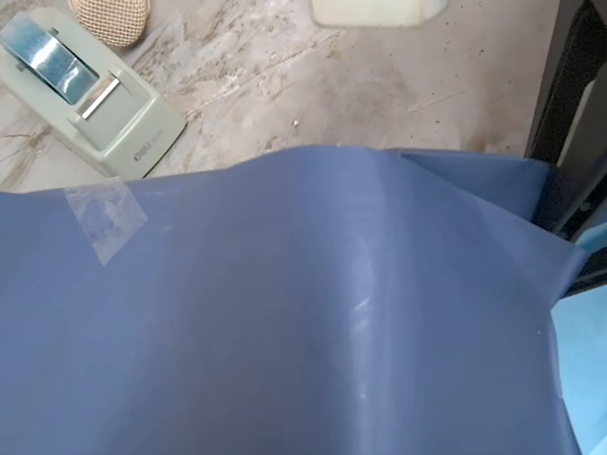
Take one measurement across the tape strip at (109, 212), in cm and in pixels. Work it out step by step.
True span ≈ 2.1 cm
Opposite edges: (81, 229), (135, 198)
Span in pixels = √((135 - 81)² + (229 - 198)²) = 62 px
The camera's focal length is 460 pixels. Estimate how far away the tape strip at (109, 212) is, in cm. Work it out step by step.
Depth = focal length · true span / span in pixels = 460 · 2.1 / 62 = 15.6 cm
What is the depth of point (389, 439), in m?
0.09
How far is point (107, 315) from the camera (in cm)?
13.4
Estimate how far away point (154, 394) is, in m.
0.12
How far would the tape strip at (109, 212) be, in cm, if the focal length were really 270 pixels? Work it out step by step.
Depth = focal length · true span / span in pixels = 270 · 2.1 / 62 = 9.1 cm
